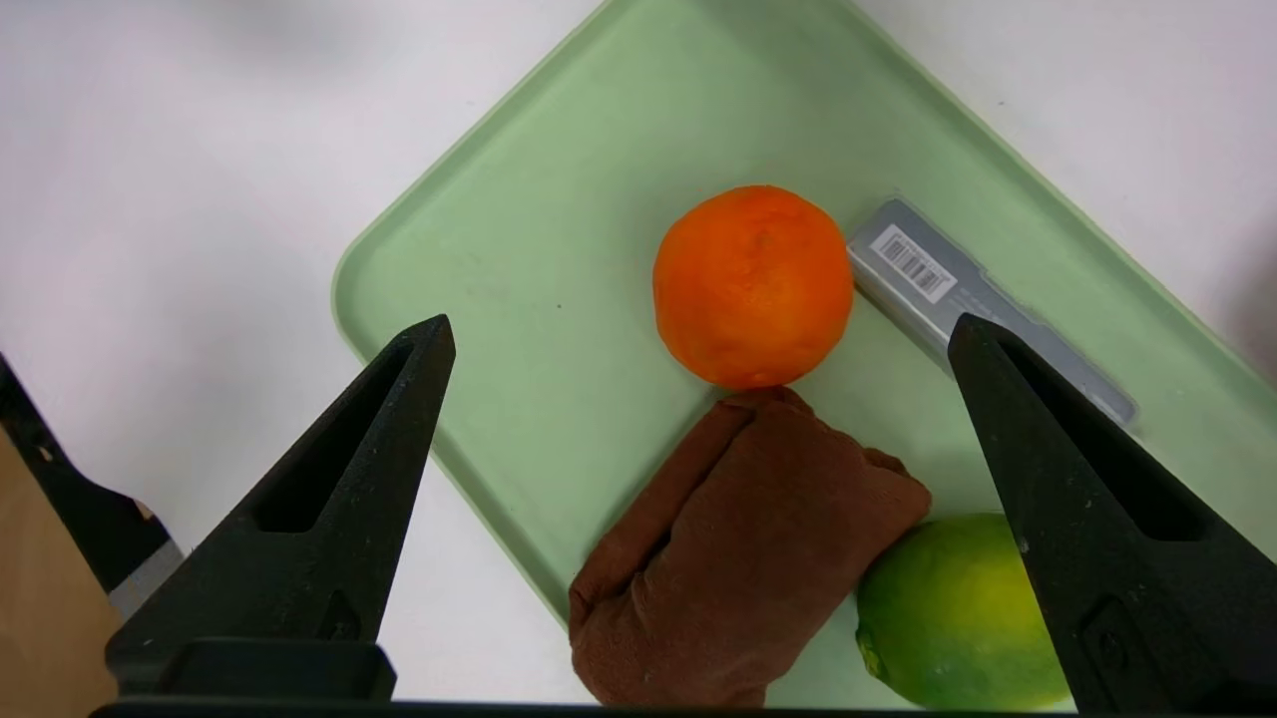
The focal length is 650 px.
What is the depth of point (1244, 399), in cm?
24.6
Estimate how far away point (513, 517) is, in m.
0.293
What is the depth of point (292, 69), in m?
0.336
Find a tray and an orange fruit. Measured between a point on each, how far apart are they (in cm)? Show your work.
Tray: pixel (706, 96), depth ≈ 29.5 cm
Orange fruit: pixel (751, 272), depth ≈ 21.1 cm
Gap in the image plane ≈ 9.3 cm
Depth gap = 29.5 - 21.1 = 8.4 cm
Distance = sqrt(gap in the image plane^2 + depth gap^2) = sqrt(9.3^2 + 8.4^2) = 12.5 cm
